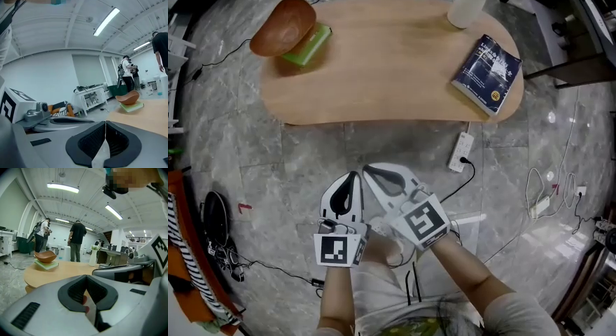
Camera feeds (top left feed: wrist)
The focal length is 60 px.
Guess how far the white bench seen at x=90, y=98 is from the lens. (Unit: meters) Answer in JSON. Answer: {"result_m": 2.36}
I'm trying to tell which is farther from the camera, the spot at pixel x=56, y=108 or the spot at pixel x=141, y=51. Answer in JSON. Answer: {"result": "spot at pixel x=141, y=51"}
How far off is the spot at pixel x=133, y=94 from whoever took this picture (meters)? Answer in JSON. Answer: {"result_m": 0.48}
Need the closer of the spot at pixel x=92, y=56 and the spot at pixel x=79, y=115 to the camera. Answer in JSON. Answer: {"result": "spot at pixel x=79, y=115"}
